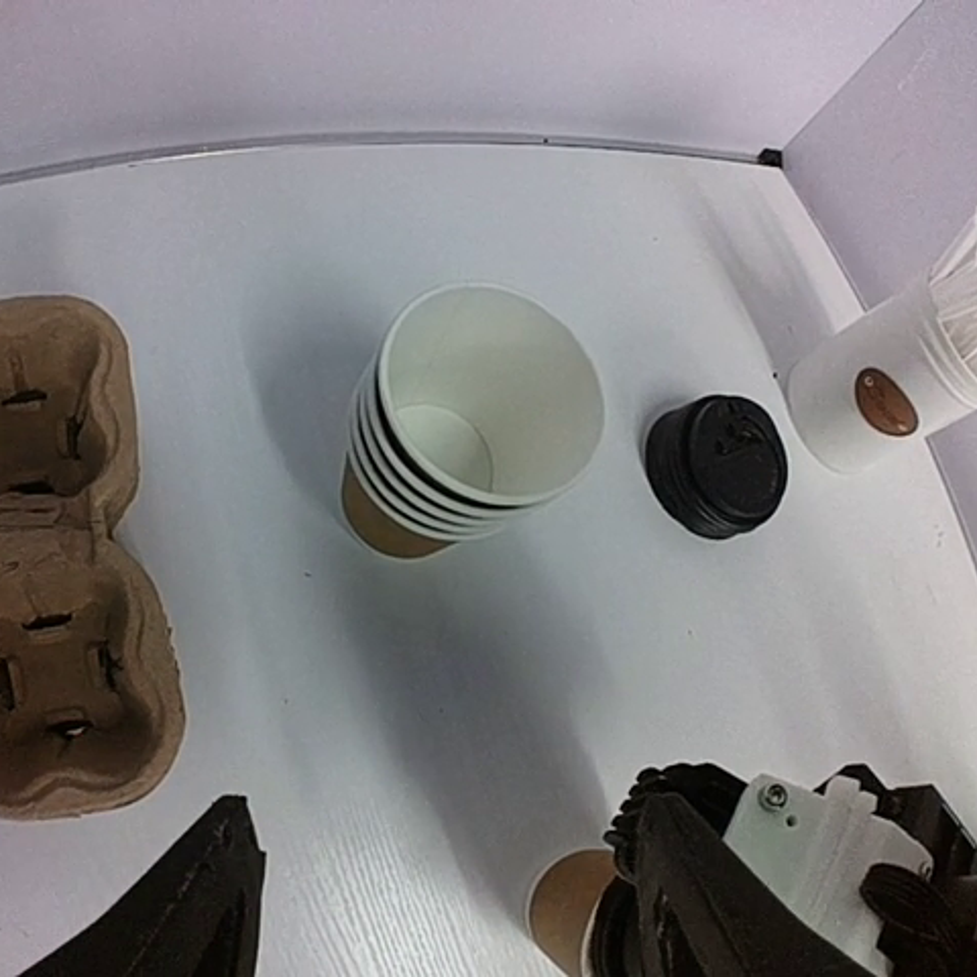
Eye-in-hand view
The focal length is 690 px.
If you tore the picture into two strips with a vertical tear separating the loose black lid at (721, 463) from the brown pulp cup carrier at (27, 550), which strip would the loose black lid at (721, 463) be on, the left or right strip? Right.
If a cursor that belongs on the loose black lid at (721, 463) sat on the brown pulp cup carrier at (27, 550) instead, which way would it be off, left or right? Left.
